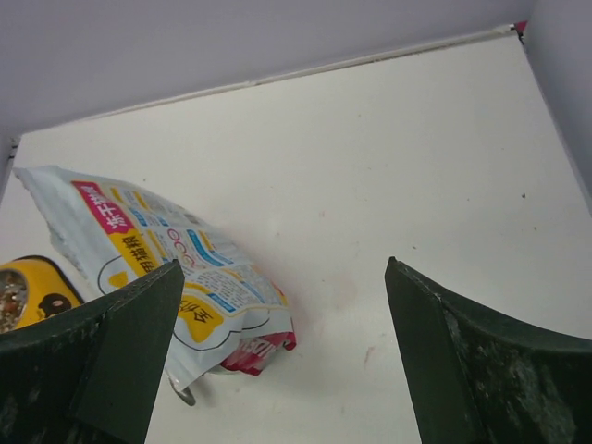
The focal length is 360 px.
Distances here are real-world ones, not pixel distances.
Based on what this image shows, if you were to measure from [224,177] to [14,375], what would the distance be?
64.9 cm

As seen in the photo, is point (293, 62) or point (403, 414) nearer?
point (403, 414)

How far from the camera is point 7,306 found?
0.658 m

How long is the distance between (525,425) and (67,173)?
46.5cm

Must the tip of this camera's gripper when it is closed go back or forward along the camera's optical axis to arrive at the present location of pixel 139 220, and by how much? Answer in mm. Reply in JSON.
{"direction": "forward", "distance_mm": 268}

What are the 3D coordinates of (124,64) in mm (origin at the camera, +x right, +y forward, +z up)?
(-352, 727, 323)

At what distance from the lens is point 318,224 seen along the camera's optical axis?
614mm

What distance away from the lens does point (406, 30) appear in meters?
0.703

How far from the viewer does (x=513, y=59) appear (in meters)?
0.659

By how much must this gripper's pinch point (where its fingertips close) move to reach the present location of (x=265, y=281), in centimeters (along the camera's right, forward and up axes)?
(-3.7, 33.0, -5.6)

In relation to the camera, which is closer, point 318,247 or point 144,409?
point 144,409

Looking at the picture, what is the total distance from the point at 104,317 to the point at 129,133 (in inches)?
31.80

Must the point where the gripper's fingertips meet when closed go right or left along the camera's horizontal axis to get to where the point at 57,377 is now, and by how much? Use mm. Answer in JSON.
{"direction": "left", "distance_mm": 43}

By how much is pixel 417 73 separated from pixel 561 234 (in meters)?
0.381

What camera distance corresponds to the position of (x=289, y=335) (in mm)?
520

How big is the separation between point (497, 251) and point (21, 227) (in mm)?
907

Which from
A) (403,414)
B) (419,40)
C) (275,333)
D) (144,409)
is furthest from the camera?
(419,40)

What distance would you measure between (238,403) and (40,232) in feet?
1.799

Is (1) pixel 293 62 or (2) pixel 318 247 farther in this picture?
(1) pixel 293 62

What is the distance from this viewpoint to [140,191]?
486mm

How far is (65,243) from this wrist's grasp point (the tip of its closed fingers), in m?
0.286

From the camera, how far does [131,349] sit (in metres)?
0.105

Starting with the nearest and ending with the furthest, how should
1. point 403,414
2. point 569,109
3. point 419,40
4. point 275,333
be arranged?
point 275,333 < point 403,414 < point 569,109 < point 419,40

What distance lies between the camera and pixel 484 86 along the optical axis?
2.134 feet

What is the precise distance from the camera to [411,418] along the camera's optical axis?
47.6 centimetres

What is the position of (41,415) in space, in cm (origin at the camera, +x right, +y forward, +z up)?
(-4.9, 6.9, -3.7)

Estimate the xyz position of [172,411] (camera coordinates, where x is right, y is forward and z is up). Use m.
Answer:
(-0.191, 0.544, -0.283)
